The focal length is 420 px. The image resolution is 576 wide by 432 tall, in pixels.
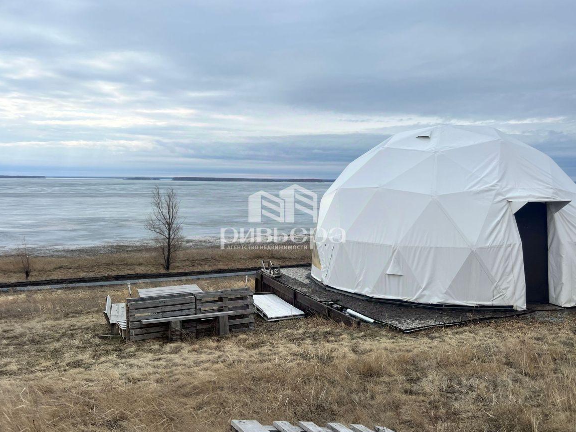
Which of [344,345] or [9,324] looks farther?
[9,324]

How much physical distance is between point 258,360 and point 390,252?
5723 mm

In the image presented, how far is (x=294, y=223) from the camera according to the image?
194 feet

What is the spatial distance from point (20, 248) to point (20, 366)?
33.7 metres

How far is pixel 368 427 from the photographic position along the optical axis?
469 centimetres

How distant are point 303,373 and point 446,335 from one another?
177 inches

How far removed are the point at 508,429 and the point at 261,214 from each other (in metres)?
68.2

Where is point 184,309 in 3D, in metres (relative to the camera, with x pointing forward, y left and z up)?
(10.62, 2.62, -2.39)

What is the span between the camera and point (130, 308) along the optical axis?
1015 cm

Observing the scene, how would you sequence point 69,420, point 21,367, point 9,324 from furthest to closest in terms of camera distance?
point 9,324 → point 21,367 → point 69,420

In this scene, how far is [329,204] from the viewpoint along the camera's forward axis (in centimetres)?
1514

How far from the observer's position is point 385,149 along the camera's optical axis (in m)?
14.6

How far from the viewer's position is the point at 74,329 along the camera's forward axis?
463 inches

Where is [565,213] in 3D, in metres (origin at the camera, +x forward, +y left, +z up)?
(12.30, -8.07, 0.06)

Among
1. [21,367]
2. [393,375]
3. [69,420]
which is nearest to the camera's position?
[69,420]

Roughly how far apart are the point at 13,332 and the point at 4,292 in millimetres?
8741

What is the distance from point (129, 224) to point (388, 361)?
53.0 meters

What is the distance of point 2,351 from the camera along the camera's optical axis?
31.7 ft

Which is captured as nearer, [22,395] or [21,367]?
[22,395]

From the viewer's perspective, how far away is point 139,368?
796cm

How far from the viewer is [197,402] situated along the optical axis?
5651 millimetres

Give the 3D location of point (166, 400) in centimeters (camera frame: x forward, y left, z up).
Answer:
(563, 164, -248)
